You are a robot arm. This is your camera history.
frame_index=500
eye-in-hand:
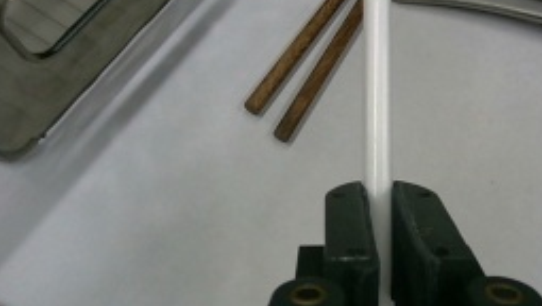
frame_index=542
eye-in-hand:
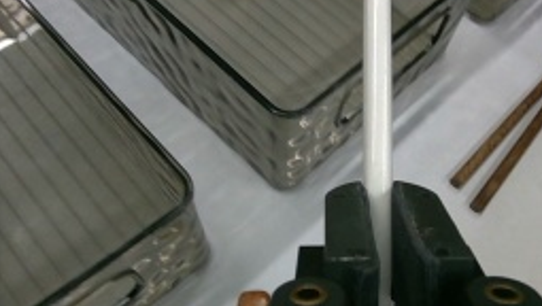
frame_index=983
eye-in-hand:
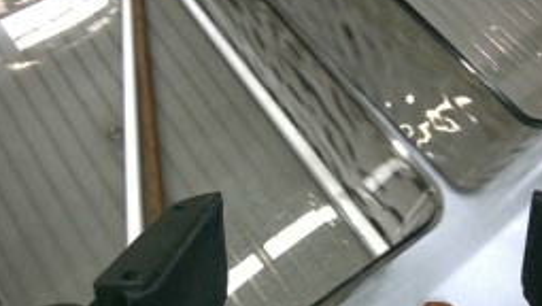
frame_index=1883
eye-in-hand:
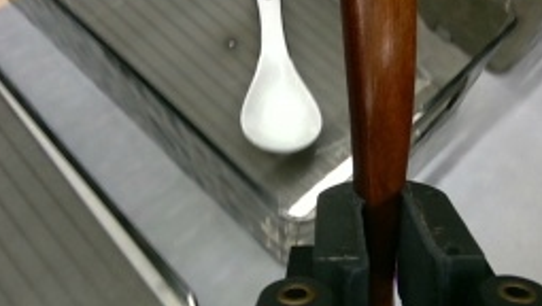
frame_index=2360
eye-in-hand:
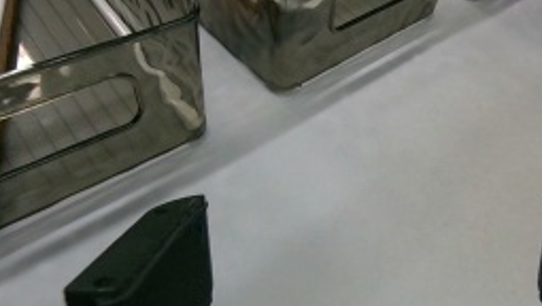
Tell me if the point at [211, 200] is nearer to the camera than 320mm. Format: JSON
{"value": true}
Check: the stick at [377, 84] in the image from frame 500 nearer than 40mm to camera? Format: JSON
{"value": false}
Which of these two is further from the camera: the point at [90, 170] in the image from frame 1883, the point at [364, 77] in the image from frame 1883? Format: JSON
{"value": "point at [90, 170] in the image from frame 1883"}
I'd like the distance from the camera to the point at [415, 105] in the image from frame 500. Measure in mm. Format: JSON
{"value_mm": 207}
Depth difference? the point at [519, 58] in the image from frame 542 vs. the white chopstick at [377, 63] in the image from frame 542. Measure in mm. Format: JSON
{"value_mm": 205}
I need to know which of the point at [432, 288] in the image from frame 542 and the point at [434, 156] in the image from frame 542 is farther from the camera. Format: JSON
{"value": "point at [434, 156] in the image from frame 542"}
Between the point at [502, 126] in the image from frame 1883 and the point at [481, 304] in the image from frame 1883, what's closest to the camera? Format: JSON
{"value": "point at [481, 304] in the image from frame 1883"}
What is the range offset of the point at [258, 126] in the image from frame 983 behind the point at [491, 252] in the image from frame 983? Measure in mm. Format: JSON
{"value_mm": 33}
